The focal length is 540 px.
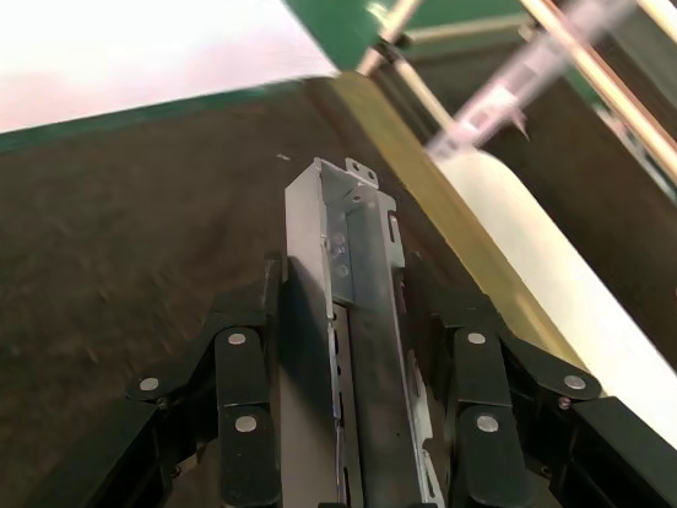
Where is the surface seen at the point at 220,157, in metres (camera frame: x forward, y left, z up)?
(0.342, 0.077, 0.062)

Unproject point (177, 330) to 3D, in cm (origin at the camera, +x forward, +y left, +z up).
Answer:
(27.8, 8.6, -4.1)

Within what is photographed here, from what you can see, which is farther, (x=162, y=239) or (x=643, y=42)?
(x=643, y=42)

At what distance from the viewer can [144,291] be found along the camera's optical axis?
27.8 centimetres

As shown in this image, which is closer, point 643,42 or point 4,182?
point 4,182

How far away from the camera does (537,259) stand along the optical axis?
493 mm

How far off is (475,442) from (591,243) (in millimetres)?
1236

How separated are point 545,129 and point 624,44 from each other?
492 mm

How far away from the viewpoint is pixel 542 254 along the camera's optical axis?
1.638 ft

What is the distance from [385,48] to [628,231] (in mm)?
727

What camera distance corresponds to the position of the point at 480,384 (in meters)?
0.105

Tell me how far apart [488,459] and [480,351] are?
3.0cm

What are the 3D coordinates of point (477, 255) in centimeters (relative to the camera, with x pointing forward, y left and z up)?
(39.0, -10.0, -0.2)

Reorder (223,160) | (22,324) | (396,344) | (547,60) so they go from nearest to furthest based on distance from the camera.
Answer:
(396,344) → (22,324) → (223,160) → (547,60)

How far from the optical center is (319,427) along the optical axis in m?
0.134

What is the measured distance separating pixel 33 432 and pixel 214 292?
0.112 m

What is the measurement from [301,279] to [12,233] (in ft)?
0.598

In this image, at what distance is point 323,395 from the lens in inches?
5.41

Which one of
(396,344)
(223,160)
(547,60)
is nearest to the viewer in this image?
(396,344)

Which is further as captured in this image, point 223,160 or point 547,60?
point 547,60

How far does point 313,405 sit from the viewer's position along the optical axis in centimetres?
13.8

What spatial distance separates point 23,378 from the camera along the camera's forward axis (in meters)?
0.232

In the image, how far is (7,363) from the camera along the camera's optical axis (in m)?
0.231
